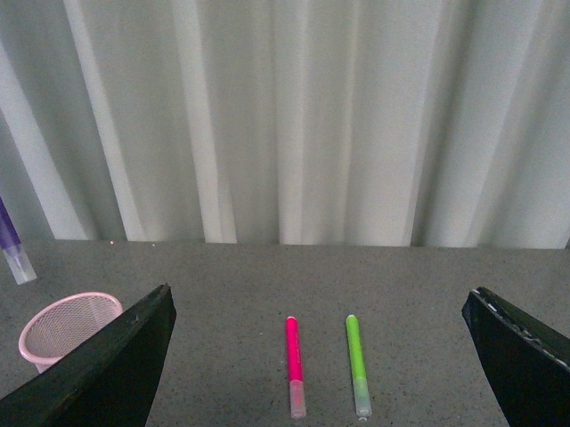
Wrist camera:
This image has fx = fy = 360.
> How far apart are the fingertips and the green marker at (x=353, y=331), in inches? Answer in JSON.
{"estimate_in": 15.1}
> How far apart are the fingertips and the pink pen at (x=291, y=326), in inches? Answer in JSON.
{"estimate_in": 15.0}
